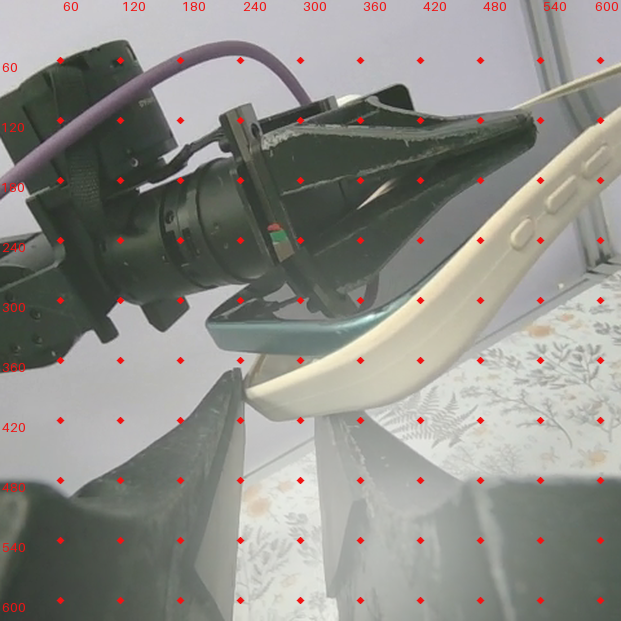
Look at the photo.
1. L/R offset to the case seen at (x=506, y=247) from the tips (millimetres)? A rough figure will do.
right: 45 mm
